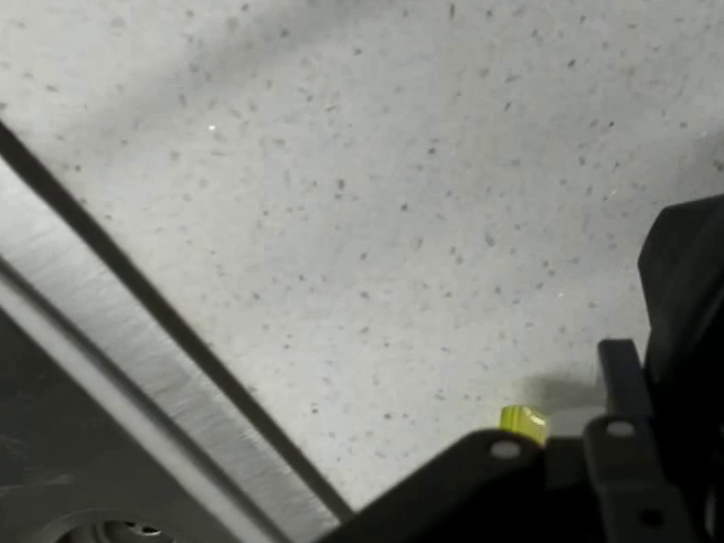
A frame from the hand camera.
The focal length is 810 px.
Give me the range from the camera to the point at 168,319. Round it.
29 cm.
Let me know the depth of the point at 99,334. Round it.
29 cm.
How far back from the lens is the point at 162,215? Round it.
27 cm.
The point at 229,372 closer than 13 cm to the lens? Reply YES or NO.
NO.
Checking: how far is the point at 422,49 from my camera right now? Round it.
24 cm.
